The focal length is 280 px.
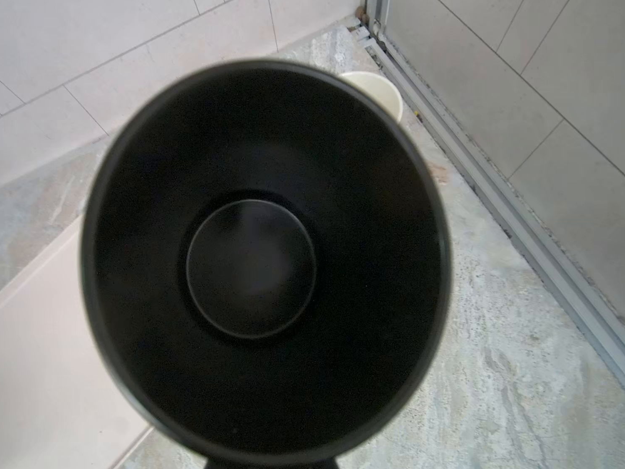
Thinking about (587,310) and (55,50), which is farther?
(55,50)

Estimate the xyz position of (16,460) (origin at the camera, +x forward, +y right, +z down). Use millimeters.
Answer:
(237, -314, 224)

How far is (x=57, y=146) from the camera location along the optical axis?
0.413 m

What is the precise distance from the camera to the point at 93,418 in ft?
0.828

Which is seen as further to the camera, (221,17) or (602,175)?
(221,17)

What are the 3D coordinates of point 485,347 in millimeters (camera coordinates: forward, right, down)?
(271, 152, 96)

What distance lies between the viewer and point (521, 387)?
25.9 centimetres

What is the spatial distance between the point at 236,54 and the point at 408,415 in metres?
0.501

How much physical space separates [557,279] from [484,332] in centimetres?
9.5

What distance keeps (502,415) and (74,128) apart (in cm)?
63.3

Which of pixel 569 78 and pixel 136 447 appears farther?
pixel 569 78

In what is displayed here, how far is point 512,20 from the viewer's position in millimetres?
321

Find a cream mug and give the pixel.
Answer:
(374, 89)

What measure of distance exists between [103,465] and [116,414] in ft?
0.142

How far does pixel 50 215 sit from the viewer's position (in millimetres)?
362

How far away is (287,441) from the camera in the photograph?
0.196 feet

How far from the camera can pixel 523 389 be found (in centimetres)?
25.8

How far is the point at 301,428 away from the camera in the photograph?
6.5 centimetres
